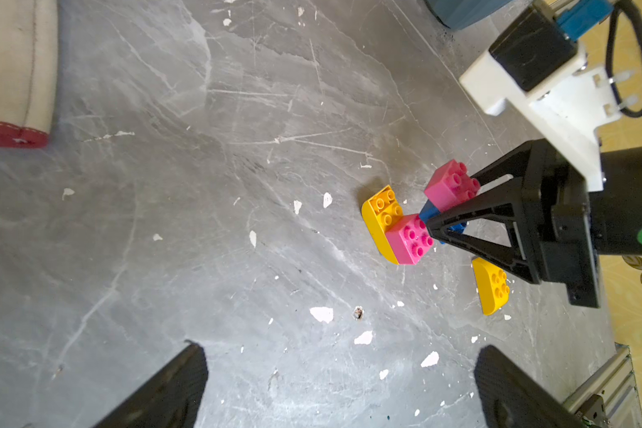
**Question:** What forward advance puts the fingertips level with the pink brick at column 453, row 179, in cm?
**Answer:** 13 centimetres

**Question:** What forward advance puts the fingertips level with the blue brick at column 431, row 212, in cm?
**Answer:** 14 centimetres

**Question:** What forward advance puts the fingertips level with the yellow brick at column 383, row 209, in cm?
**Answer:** 17 centimetres

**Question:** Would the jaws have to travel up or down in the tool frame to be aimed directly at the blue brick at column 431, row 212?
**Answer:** Down

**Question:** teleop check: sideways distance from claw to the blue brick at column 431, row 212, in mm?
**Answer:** 78 millimetres right

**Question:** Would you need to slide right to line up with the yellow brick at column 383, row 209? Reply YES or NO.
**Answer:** YES

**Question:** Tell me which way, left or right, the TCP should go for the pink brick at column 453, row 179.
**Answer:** Right

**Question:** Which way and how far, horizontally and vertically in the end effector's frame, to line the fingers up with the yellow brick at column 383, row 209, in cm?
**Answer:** 4 centimetres right and 3 centimetres down

